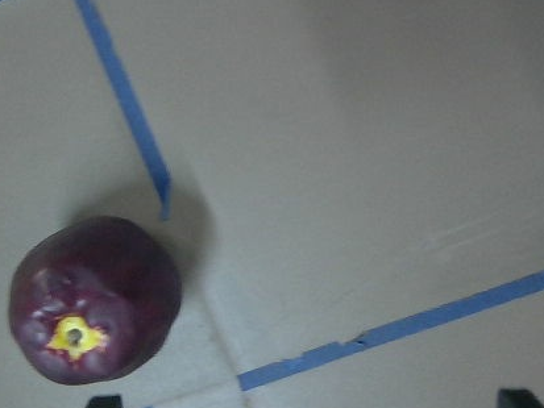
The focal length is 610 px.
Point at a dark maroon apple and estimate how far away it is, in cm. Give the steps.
Pixel: (95, 294)
Edges: (20, 345), (168, 257)
Span in pixels = √((168 − 20)² + (345 − 257)²) = 172 px
Actual span ≈ 7.5 cm
Depth = focal length × actual span / span in pixels = 610 × 7.5 / 172 = 26.6 cm
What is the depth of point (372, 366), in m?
0.324
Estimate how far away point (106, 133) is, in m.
0.314
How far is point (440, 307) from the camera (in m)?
0.316
